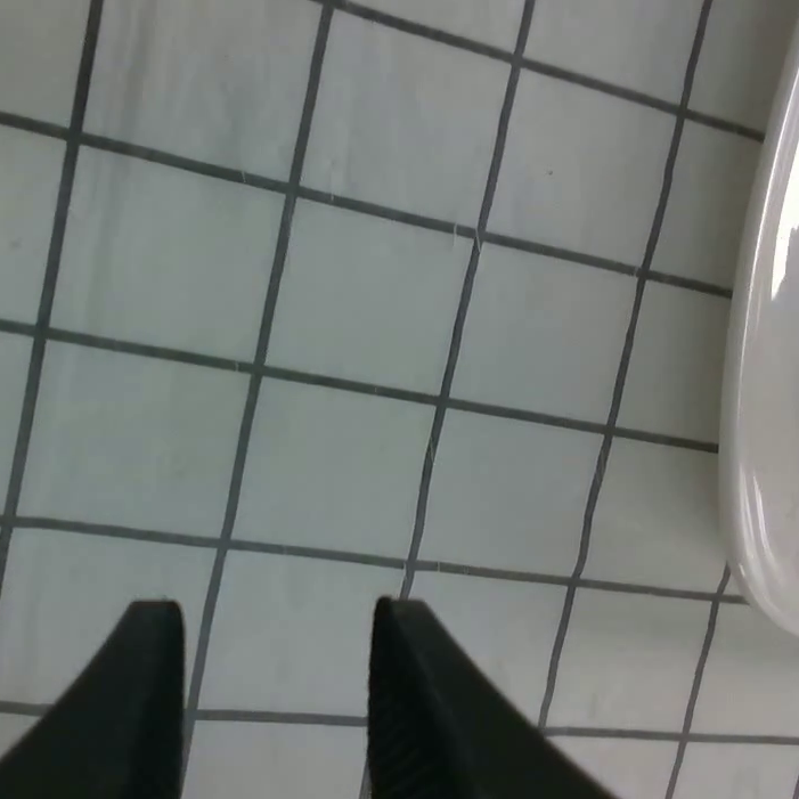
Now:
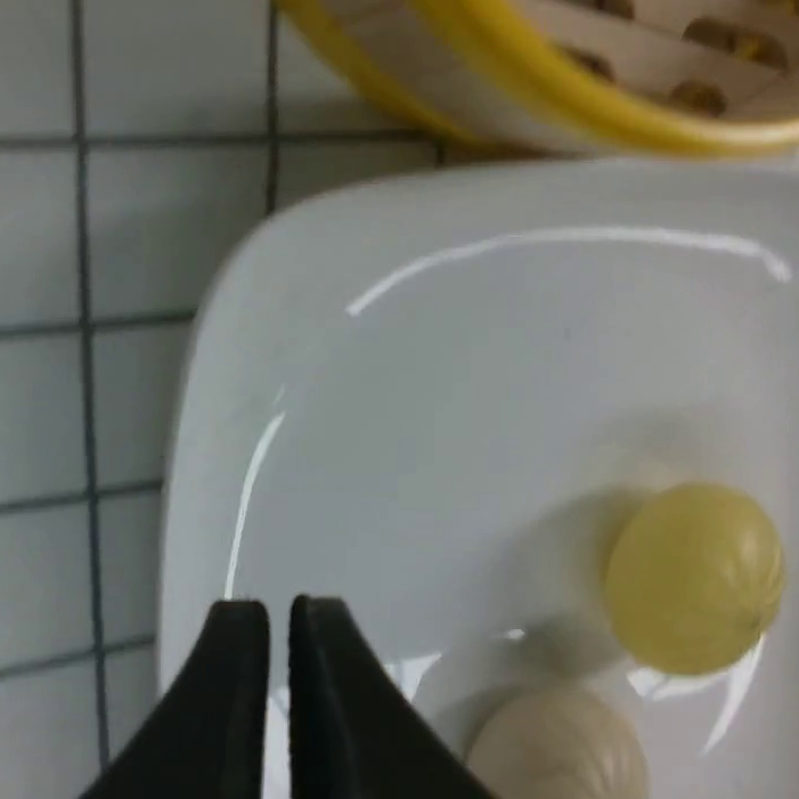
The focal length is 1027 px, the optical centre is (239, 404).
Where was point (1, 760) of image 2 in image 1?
[604, 204]
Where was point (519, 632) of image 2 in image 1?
out of view
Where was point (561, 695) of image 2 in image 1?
out of view
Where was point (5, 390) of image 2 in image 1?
out of view
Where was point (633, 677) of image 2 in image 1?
out of view
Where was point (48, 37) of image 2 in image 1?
out of view
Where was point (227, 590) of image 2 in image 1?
out of view
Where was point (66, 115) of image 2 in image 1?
out of view
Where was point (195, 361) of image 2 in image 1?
out of view
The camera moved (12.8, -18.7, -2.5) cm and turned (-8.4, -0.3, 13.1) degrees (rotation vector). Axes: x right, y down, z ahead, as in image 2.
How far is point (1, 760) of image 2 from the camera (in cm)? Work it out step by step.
Same point in image 1: (604, 204)
Lens distortion: small
With the camera's turn undone = (604, 204) rotated by (8.4, 0.3, -13.1) degrees = (552, -41)
Shift in y = -41 - 760 = -801 px
Pixels from centre = -41 - 404 = -445 px
Depth = (focal length * move down - pixels from centre * move ahead) / shift = (1027 * (-18.7) - (-445) * (-2.5)) / (-801) = (-19204.9 - 1112.5) / (-801) = -20317.4 / (-801) = 25.4 cm
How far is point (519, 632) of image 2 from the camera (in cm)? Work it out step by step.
Same point in image 1: out of view, so can't triangulate
Estimated depth ≈ 30.4 cm
